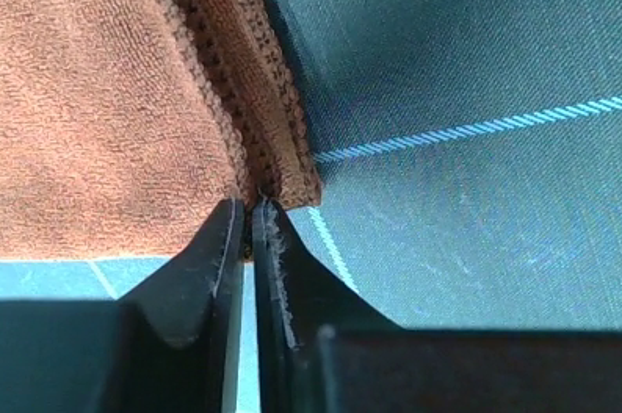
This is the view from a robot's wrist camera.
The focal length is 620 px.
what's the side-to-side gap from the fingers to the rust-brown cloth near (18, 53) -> left 62 mm
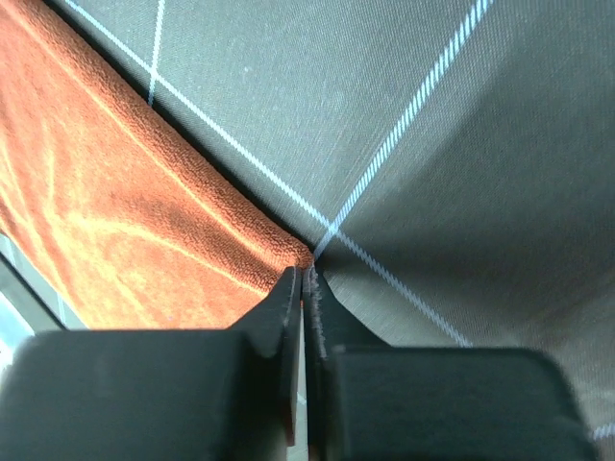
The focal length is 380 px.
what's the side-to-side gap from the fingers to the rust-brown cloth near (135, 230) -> left 95 mm
